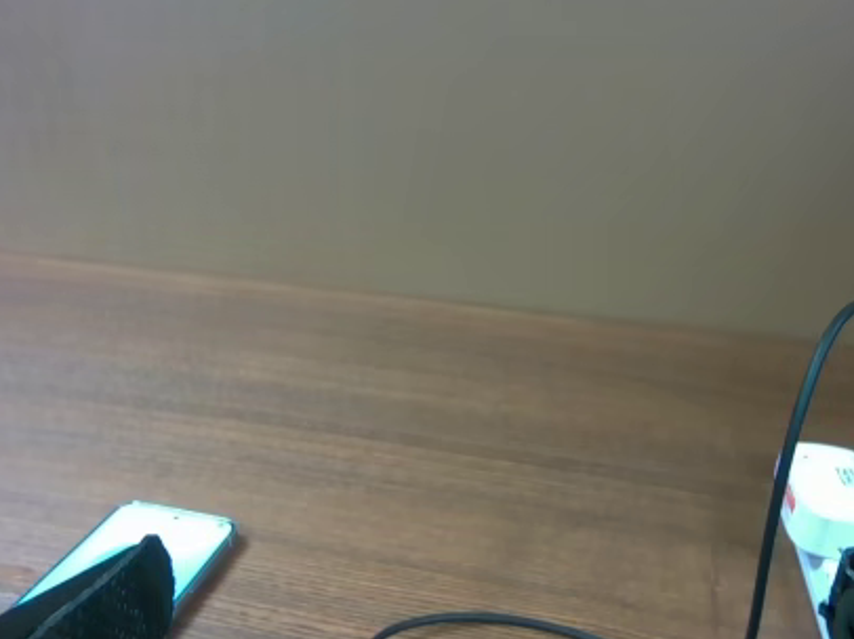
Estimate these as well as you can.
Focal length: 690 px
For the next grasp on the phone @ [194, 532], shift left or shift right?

Left

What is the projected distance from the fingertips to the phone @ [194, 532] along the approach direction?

199 millimetres

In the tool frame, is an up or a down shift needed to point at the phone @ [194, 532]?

Down

